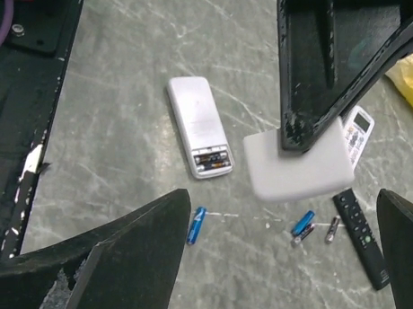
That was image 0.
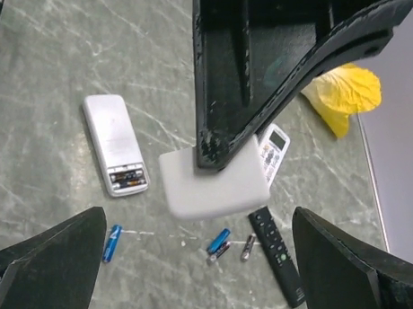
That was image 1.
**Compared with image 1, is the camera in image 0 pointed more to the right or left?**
Left

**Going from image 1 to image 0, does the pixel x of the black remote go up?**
Yes

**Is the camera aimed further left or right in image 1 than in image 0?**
Right

